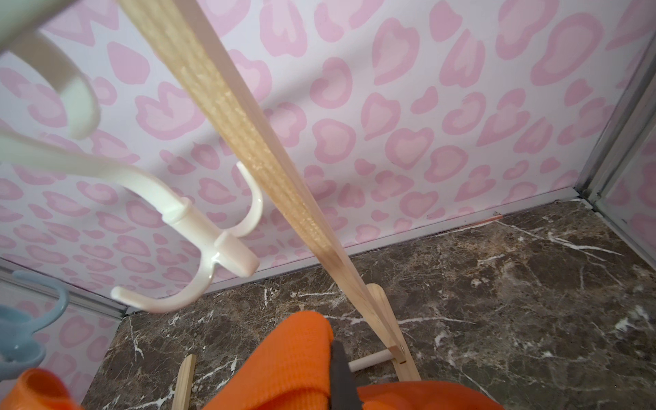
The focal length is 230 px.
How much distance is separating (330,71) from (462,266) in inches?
14.55

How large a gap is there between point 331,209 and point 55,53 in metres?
0.394

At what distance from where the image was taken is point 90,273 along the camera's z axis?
575 mm

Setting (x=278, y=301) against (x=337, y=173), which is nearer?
(x=337, y=173)

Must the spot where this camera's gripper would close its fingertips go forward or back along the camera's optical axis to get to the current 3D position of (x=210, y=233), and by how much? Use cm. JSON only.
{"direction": "forward", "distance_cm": 3.2}

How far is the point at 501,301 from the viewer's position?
35.6 centimetres

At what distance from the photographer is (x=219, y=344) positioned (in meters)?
0.494

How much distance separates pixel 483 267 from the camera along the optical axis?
15.49 inches

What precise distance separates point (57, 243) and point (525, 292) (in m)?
0.893

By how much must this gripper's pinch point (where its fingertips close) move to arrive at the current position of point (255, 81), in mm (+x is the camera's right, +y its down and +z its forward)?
(-94, -199, 198)

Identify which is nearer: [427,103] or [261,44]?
[261,44]

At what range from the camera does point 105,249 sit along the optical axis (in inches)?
20.13

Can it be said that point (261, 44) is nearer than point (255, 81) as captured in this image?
Yes

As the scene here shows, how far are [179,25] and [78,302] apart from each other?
0.886 meters

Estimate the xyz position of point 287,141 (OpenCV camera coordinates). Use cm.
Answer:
(-5.8, -9.2, 35.1)

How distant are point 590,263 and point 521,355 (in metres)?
0.173

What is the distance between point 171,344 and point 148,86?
53.0cm

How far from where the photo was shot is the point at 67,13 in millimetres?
243

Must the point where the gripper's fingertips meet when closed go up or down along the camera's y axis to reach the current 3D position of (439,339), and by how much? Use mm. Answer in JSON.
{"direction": "down", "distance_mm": 143}

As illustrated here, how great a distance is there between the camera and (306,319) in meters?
0.092

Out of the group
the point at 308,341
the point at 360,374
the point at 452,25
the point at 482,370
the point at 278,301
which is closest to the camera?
the point at 308,341

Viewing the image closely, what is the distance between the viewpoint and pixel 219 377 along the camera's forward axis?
17.74 inches

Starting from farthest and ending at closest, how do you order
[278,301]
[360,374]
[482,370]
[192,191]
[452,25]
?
[278,301], [192,191], [360,374], [482,370], [452,25]

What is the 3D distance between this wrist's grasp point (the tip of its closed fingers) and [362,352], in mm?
346

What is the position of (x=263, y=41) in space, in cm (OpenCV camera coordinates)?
(-7.2, -17.6, 26.5)

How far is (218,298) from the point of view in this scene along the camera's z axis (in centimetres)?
57.1

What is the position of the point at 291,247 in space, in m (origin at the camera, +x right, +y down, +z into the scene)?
(-0.079, 0.092, 0.538)
